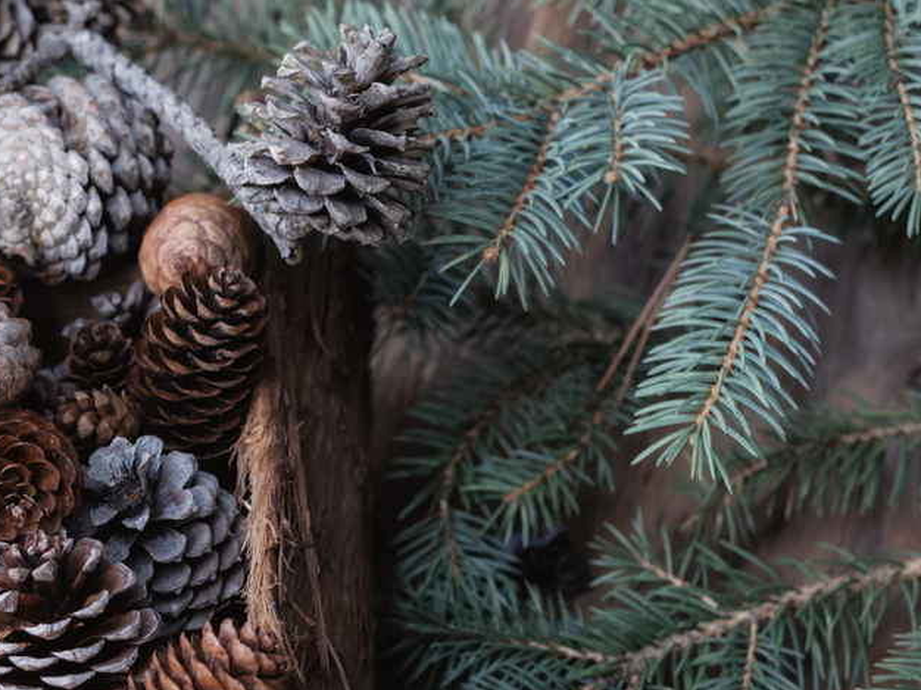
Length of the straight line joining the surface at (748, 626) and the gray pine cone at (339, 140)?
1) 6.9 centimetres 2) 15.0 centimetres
2) 15.0 centimetres
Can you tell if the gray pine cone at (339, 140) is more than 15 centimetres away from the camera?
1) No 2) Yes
2) Yes
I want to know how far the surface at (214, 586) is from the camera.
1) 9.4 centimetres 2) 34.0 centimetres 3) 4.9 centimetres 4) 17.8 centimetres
2) 34.0 centimetres
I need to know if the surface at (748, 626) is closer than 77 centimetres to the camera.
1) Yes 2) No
1) Yes
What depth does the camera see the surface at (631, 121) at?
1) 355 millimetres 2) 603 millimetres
1) 355 millimetres
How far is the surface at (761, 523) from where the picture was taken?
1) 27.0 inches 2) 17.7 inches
2) 17.7 inches
